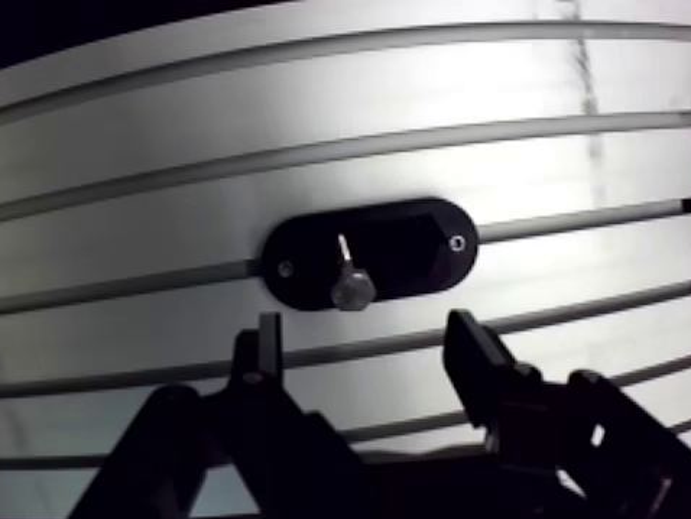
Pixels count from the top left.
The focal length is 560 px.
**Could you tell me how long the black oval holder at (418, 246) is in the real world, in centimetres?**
10.6 cm

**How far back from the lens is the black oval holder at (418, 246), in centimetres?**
24.9 cm

